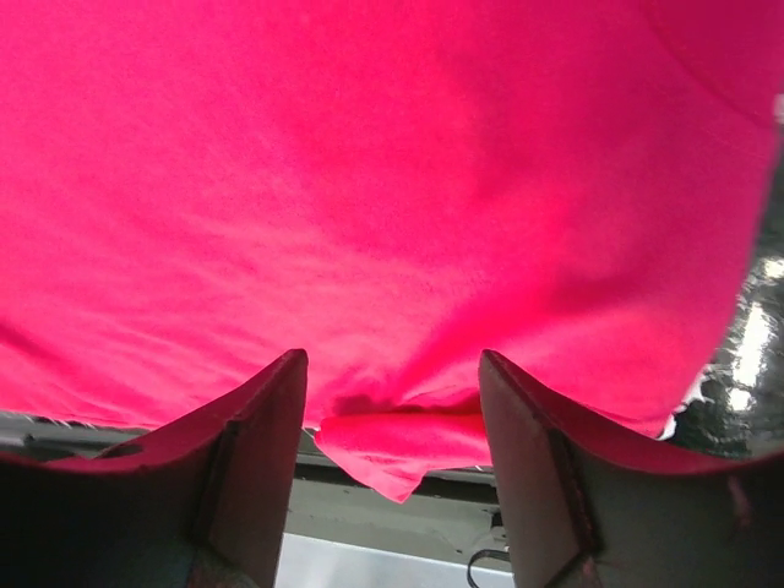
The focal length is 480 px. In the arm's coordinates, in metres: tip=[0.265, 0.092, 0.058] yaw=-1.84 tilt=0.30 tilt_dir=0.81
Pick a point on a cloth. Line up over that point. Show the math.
Cloth: at (393, 189)
Going straight down, the gripper lands at: (425, 266)
Error right in the picture ≈ -0.012 m
Error up in the picture ≈ 0.032 m
Picture right, in the arm's axes = (cos(yaw), sin(yaw)) = (cos(-1.84), sin(-1.84)) = (-0.266, -0.964)
Picture up, in the arm's axes = (-sin(yaw), cos(yaw)) = (0.964, -0.266)
Move = error right × picture right + error up × picture up = -0.012 × (-0.266, -0.964) + 0.032 × (0.964, -0.266) = (0.034, 0.003) m
Goal = tip + move = (0.265, 0.092) + (0.034, 0.003) = (0.299, 0.095) m
Length of the move = √(0.034² + 0.003²) = 0.034 m
Lined up before the move (within 0.02 m)? 0.034 ≥ 0.02, so no
